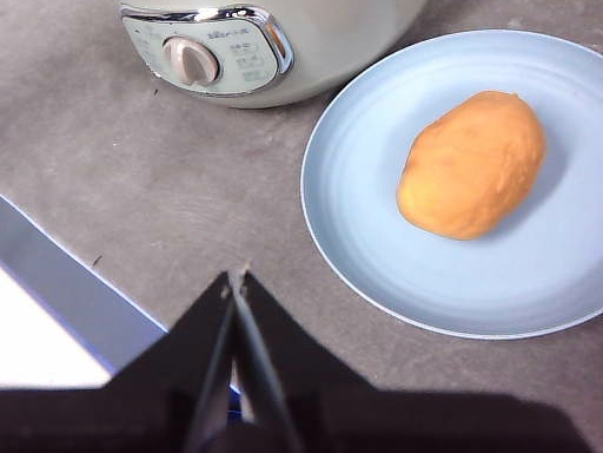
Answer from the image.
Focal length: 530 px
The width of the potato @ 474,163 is 2.4 inches.
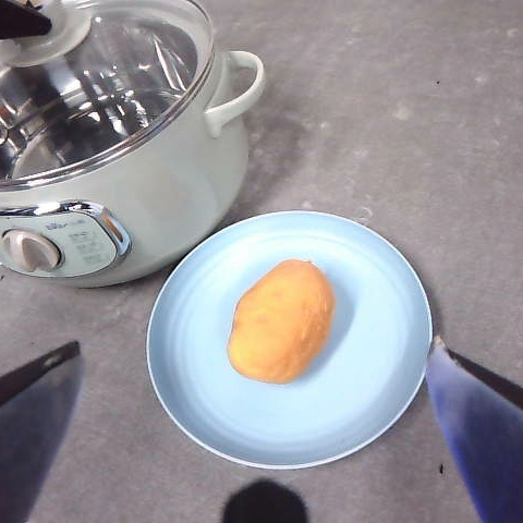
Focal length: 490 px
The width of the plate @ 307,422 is 7.8 inches.
